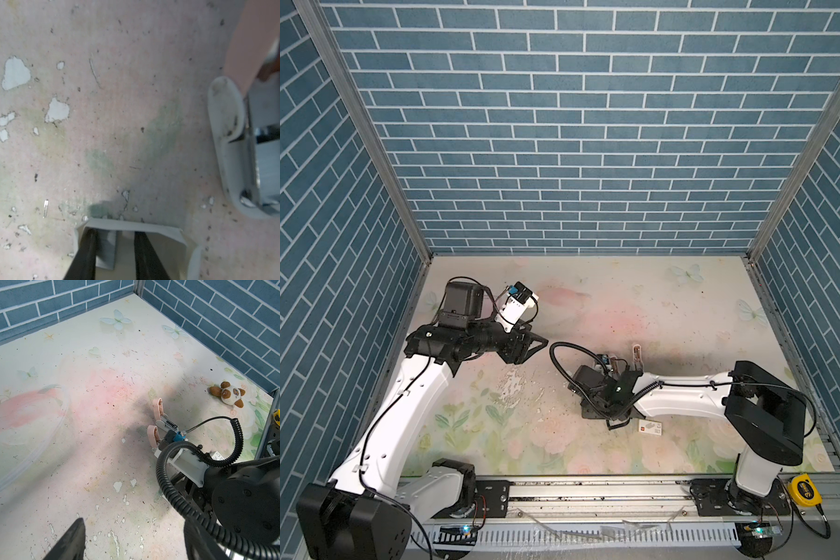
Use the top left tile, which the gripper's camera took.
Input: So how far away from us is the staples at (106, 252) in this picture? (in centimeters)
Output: Approx. 8.8 centimeters
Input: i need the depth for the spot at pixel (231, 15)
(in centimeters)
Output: Approx. 8.8 centimeters
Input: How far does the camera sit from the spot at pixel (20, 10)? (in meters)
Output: Approx. 0.086 meters
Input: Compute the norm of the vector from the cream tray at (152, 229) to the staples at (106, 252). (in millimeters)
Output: Approx. 30 millimeters
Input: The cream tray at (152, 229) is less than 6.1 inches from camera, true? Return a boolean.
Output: True
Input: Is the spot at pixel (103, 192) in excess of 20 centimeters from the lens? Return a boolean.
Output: False
